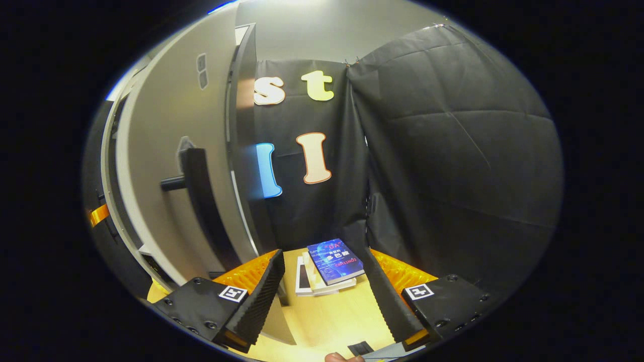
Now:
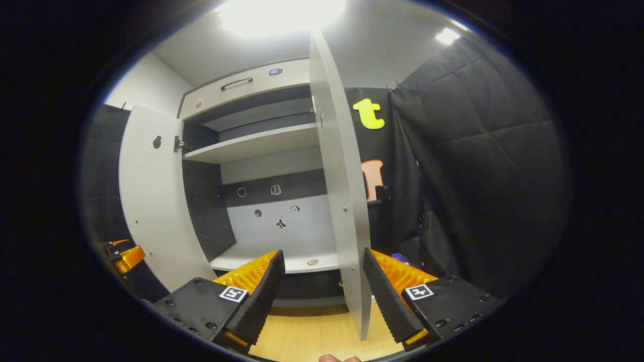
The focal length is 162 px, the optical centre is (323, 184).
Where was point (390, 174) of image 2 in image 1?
[333, 150]
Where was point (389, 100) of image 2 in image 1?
[345, 74]
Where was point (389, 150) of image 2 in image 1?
[335, 124]
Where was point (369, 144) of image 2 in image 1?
[312, 115]
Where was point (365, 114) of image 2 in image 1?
[313, 86]
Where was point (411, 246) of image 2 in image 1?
[356, 229]
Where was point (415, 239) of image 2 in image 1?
[361, 222]
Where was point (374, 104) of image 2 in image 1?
[326, 76]
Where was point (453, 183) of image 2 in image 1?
[404, 163]
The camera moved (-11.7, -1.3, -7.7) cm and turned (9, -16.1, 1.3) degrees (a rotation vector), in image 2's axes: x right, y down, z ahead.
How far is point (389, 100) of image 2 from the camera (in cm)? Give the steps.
Match in image 1: (345, 74)
Lens distortion: too large to triangulate
Estimated depth ≈ 101.0 cm
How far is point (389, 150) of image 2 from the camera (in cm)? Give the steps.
Match in image 1: (335, 124)
Lens distortion: too large to triangulate
Estimated depth ≈ 97.8 cm
